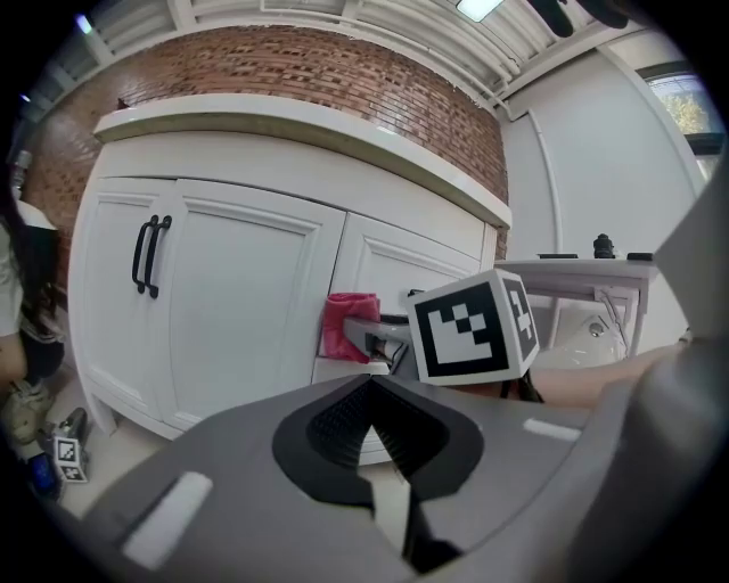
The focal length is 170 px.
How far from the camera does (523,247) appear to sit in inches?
36.78

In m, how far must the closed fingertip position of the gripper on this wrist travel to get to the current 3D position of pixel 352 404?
0.03

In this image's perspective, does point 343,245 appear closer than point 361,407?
No

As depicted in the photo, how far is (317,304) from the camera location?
0.24 metres

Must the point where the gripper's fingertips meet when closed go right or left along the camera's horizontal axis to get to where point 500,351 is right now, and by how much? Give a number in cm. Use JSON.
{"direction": "right", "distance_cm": 6.9}

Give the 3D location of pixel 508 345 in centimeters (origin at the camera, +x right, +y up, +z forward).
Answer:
(8.0, -3.1, 7.8)

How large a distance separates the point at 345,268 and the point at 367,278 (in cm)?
3.8

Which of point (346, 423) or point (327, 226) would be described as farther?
point (327, 226)

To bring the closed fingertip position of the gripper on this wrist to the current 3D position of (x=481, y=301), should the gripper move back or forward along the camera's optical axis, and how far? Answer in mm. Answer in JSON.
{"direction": "back", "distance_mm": 18}

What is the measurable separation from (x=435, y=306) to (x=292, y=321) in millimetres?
201

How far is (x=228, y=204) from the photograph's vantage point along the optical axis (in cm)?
19.4

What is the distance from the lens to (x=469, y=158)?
890 mm

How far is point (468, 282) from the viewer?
0.10m

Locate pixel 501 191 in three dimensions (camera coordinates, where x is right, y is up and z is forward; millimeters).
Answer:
(1039, 757, 1006)

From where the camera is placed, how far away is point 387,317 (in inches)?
9.36

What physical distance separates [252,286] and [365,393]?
0.698 ft

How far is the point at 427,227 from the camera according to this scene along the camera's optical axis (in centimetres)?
28.7

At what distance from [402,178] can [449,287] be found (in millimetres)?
253

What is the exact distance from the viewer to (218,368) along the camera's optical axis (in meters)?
0.21

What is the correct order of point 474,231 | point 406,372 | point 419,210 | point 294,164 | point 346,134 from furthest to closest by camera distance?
point 474,231 → point 419,210 → point 294,164 → point 346,134 → point 406,372

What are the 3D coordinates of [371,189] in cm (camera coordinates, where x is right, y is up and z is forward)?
(1.0, 16.3, 25.4)

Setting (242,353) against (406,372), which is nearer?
(406,372)

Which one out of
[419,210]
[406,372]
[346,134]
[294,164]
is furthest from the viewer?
[419,210]

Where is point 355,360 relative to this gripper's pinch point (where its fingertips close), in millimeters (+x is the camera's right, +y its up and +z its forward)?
(-21, -38, 106)

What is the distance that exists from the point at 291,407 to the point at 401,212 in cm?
29.1

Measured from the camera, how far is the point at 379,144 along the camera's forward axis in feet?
0.69
